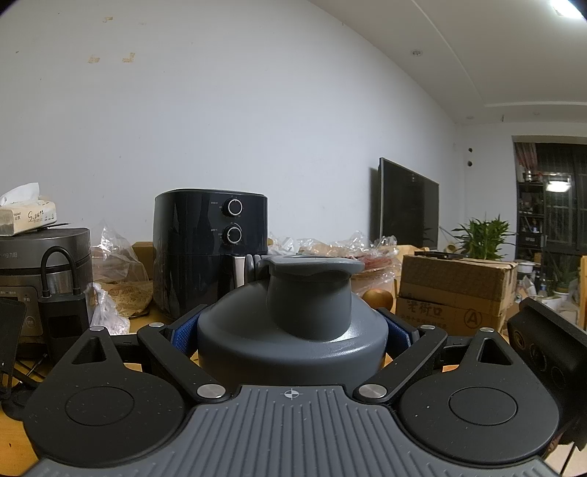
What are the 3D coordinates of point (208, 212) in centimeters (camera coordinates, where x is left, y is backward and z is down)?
(16.7, -53.1, -7.1)

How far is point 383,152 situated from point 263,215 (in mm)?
1374

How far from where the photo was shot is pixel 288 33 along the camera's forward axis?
113.1 centimetres

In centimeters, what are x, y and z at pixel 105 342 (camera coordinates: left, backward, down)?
(6.5, -7.5, 3.3)

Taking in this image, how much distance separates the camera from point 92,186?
2.337 ft

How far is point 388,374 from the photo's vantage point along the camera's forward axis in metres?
0.071

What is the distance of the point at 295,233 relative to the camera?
1.276 m

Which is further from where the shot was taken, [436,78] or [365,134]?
[436,78]

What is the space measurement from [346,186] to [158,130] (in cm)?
102.1

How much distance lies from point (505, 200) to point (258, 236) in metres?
3.177

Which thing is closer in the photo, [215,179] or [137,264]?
[137,264]

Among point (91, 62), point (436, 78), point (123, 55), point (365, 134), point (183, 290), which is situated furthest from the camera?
point (436, 78)

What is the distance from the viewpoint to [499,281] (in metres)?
0.370

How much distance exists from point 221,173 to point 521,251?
10.793ft

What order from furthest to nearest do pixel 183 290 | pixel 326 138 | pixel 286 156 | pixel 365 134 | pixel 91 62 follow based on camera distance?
pixel 365 134 → pixel 326 138 → pixel 286 156 → pixel 91 62 → pixel 183 290

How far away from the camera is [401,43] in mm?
1525

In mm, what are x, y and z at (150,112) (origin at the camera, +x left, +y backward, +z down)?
(508, -801, -486)

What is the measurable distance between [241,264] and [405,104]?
2.087m

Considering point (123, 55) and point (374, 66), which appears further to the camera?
point (374, 66)

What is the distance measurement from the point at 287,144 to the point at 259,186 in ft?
0.846

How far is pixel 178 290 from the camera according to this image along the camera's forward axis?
0.528 m

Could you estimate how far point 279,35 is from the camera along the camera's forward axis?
1095 mm

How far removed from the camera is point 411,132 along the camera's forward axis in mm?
1941
